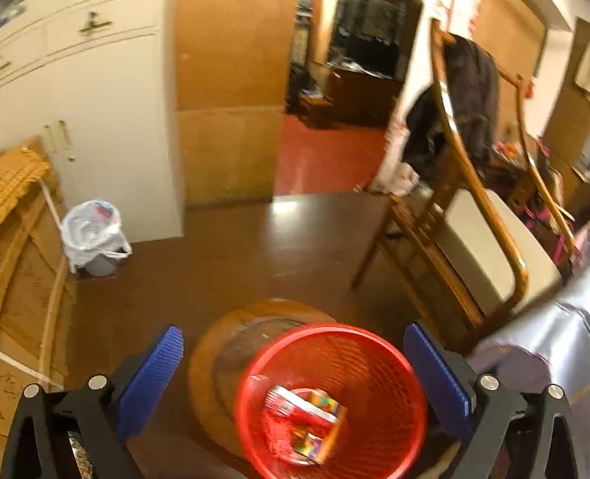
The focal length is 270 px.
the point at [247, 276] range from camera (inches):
42
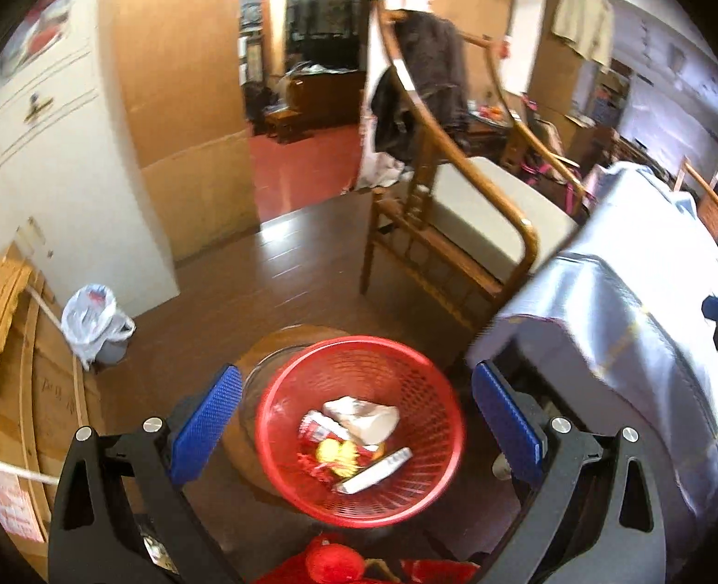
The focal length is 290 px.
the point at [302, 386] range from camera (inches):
13
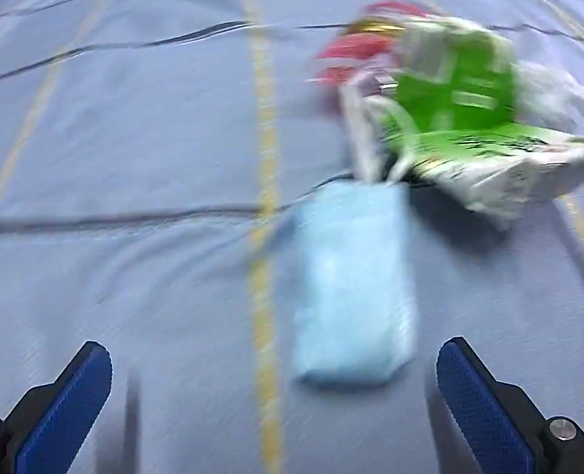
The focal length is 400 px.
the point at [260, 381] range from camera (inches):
5
